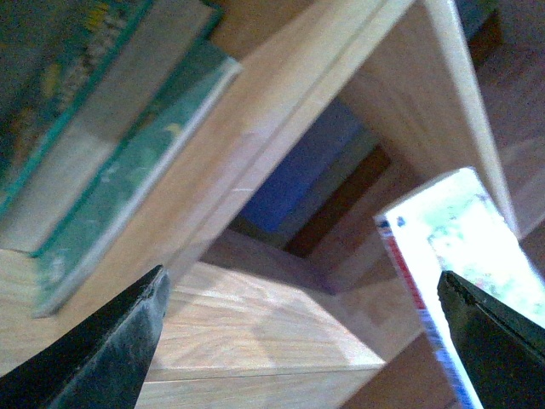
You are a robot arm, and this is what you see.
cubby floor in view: Yes.
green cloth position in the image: Green cloth not visible.
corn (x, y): Not visible.
